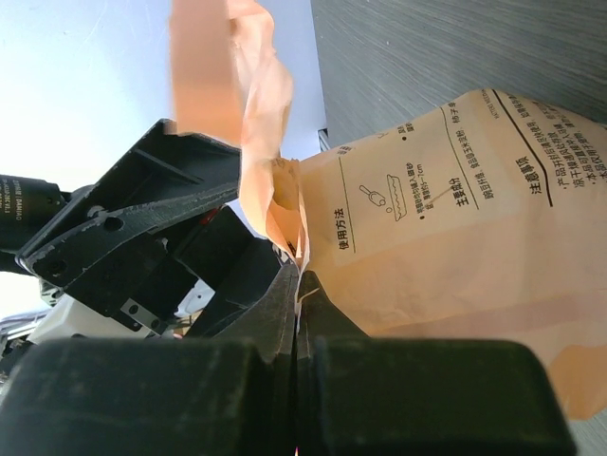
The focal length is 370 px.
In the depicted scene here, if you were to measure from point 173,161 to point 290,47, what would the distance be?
1.910 ft

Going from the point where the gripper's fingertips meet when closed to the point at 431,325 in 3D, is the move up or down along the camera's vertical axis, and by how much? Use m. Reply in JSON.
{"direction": "down", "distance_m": 0.021}

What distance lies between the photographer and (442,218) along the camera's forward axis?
15.9 centimetres

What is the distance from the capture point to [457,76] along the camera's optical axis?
0.913 feet

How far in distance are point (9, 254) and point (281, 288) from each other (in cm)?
20.0

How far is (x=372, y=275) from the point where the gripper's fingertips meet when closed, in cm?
3.1

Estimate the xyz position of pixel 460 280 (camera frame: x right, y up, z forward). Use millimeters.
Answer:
(64, -22, 151)

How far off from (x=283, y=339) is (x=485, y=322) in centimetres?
10.6

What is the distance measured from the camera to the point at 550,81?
0.651 ft

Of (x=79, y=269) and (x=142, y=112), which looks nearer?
(x=79, y=269)

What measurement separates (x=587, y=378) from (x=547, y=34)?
0.548 ft

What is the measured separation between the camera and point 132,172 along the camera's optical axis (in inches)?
7.75

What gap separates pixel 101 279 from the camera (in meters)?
0.190

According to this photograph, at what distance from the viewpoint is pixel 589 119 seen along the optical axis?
183mm

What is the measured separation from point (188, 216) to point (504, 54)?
20.9cm

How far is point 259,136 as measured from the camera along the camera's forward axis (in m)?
0.144

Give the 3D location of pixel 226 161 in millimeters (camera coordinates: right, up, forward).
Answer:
(-39, 33, 186)

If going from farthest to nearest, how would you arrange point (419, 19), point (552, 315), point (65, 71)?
1. point (65, 71)
2. point (419, 19)
3. point (552, 315)

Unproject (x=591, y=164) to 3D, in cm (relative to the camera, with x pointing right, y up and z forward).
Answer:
(12.6, 2.7, 16.1)

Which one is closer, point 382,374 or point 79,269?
point 382,374

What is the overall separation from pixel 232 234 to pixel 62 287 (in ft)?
0.357

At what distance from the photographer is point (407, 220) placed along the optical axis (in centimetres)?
16.2

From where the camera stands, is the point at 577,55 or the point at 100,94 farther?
the point at 100,94

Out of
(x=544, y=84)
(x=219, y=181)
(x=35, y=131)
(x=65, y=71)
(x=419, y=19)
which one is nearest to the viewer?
(x=219, y=181)

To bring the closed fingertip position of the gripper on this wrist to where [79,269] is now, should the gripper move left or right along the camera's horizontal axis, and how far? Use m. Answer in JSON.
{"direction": "left", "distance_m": 0.106}

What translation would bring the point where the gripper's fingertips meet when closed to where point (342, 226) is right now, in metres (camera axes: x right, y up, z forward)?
(0.020, 0.018, 0.017)

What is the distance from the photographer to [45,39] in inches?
23.02
